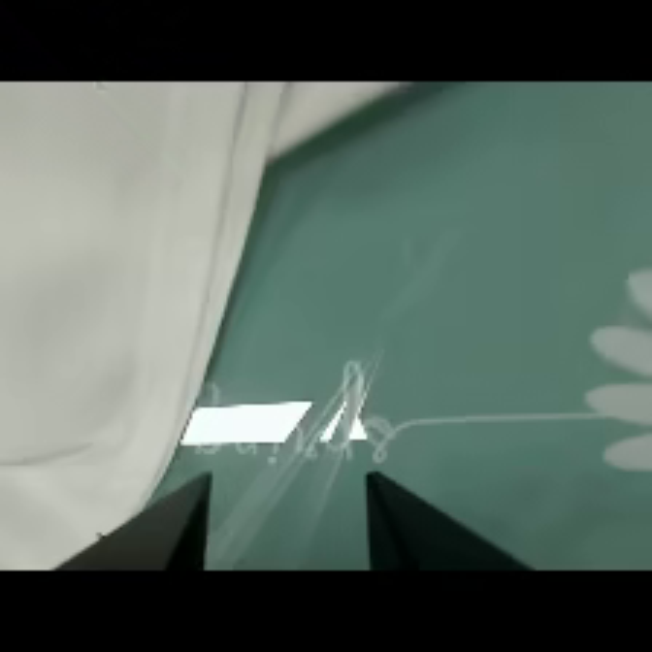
Looking through the camera, the surface at (167, 315) is about 27.7 cm away.
The surface at (554, 266) has a depth from the camera of 19.5 cm.
The z-distance from the camera to the surface at (132, 176) is 24.6 cm.
Of the pair the surface at (397, 211) and the surface at (170, 321), the one farther out is the surface at (170, 321).
